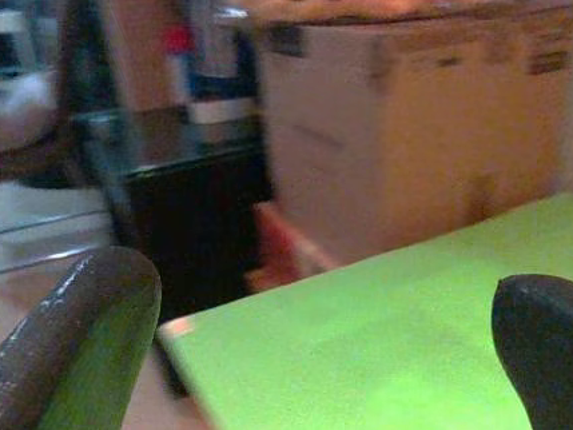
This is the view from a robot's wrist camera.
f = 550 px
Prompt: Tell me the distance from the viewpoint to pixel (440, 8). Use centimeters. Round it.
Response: 68

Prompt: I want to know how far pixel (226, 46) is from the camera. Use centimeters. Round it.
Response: 116

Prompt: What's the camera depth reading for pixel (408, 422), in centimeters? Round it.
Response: 40

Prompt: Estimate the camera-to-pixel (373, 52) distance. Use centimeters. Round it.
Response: 62

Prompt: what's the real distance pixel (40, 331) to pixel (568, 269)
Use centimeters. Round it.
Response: 63

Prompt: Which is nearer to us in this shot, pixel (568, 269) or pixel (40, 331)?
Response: pixel (40, 331)

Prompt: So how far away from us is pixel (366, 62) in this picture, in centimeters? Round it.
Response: 63

